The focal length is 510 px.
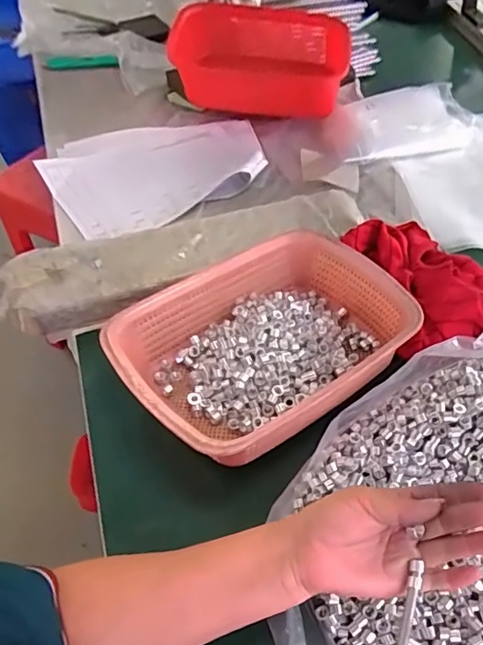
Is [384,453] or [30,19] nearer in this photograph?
[384,453]

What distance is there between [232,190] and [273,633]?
25.83 inches

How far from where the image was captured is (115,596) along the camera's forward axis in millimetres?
357

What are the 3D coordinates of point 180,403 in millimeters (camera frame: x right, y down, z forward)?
(-63, 94, 570)

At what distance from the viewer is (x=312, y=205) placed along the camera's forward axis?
76.6 cm

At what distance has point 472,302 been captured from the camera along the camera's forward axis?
57.7cm

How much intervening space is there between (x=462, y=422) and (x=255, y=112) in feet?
2.30

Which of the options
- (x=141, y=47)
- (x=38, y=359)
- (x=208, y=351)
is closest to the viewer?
(x=208, y=351)

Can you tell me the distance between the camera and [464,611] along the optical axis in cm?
34.6

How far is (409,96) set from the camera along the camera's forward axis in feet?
3.11

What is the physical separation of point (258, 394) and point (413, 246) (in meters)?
0.30

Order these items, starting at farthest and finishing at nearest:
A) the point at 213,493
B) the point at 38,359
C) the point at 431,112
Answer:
the point at 38,359
the point at 431,112
the point at 213,493

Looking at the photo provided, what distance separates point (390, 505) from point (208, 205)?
612mm

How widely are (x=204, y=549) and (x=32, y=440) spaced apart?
128.3 cm

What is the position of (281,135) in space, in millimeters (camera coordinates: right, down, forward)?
(78, -282, 949)

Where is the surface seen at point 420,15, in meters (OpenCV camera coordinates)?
(0.414, -0.649, 1.300)

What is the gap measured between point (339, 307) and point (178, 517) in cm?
31.7

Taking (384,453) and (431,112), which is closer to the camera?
(384,453)

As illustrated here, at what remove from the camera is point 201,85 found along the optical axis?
1003mm

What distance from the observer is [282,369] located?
0.55m

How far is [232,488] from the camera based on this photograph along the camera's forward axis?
50.1 centimetres

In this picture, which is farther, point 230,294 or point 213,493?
point 230,294

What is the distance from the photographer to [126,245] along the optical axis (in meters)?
0.71
